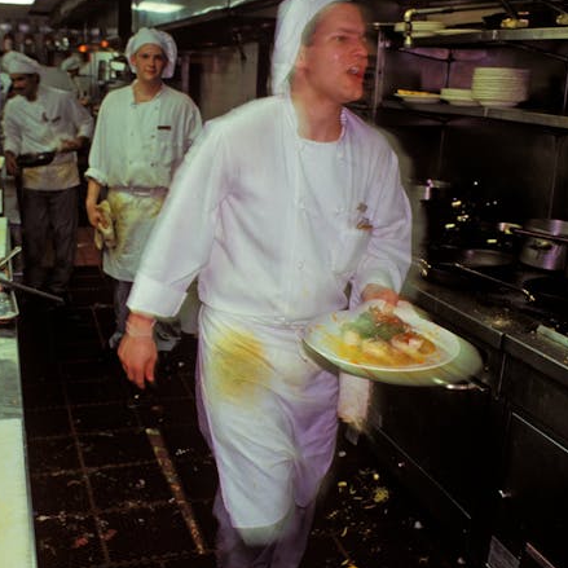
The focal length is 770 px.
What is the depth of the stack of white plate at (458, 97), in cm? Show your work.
Endpoints: (440, 95), (473, 98)
Real size ≈ 16.7 cm
Size in pixels = √((473 − 440)² + (98 − 95)²) = 33 px
Distance from the camera = focal length × real size / size in pixels = 770 × 16.7 / 33 = 389.7 cm
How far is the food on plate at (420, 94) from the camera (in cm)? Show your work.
Endpoints: (396, 93), (439, 96)
Real size ≈ 23.1 cm
Size in pixels = √((439 − 396)² + (96 − 93)²) = 43 px
Distance from the camera = focal length × real size / size in pixels = 770 × 23.1 / 43 = 413.7 cm
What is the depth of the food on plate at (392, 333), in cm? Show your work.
Endpoints: (334, 338), (438, 349)
Real size ≈ 32.6 cm
Size in pixels = √((438 − 334)² + (349 − 338)²) = 105 px
Distance from the camera = focal length × real size / size in pixels = 770 × 32.6 / 105 = 239.1 cm
